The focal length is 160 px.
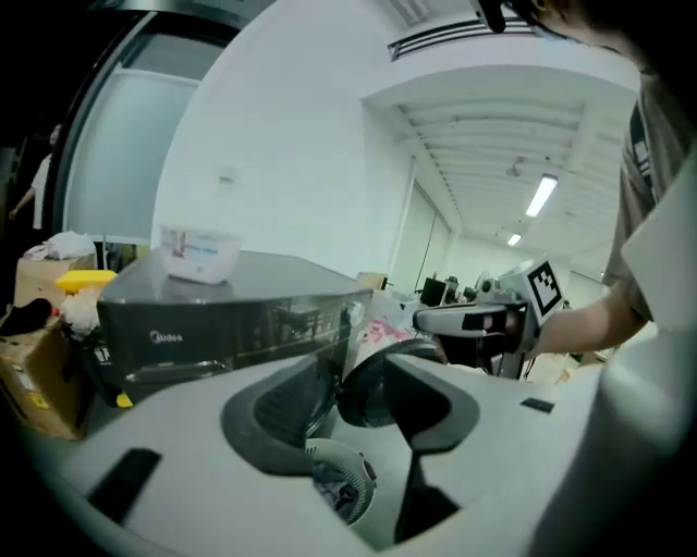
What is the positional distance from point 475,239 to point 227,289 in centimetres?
594.6

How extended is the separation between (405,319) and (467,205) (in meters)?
3.37

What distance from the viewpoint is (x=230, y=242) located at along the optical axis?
0.23 m

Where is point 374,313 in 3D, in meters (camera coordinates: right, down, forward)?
(0.300, 0.421, 1.846)

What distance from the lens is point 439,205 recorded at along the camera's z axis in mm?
3248

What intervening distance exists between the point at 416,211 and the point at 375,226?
4.468 ft

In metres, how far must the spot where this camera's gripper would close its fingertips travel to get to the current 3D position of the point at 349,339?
0.37

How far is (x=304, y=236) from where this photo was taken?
1228 millimetres

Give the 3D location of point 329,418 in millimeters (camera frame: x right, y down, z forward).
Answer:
(-79, 599, 566)

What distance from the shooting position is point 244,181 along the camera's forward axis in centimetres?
80.8

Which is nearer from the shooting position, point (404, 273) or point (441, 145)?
point (441, 145)

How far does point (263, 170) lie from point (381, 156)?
4.187 feet

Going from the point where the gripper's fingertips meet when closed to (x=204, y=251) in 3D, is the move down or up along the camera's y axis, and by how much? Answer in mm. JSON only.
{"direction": "up", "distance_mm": 95}

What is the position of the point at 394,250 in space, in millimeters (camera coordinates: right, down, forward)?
(642, -368, 2190)

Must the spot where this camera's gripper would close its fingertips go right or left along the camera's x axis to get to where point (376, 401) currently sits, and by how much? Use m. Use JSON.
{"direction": "right", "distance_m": 0.086}

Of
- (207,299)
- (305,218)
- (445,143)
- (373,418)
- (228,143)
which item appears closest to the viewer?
(207,299)

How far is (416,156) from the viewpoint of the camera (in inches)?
76.43

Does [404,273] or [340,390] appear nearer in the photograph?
[340,390]

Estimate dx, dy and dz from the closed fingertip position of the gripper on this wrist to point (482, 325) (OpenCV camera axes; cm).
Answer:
(14.0, 0.0, 3.7)

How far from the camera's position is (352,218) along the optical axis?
4.952 feet

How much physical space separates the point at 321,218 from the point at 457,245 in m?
5.06

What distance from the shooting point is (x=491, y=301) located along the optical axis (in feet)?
0.56

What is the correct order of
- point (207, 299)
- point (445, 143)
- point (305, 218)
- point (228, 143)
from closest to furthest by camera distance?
1. point (207, 299)
2. point (228, 143)
3. point (305, 218)
4. point (445, 143)

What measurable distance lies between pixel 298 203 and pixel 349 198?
50.6 cm

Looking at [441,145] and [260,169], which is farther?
[441,145]

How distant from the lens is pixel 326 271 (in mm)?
590

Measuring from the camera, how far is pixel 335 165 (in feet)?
3.92
